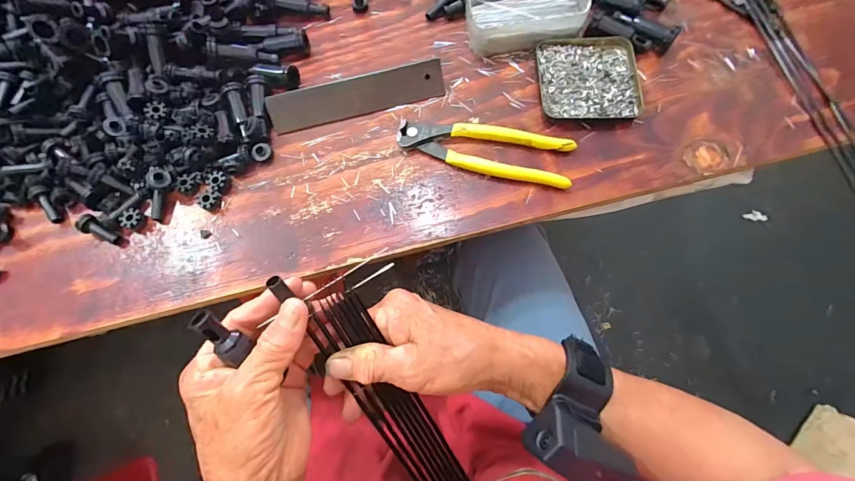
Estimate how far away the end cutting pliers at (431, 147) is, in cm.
36.4
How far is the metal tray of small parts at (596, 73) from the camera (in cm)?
38.6
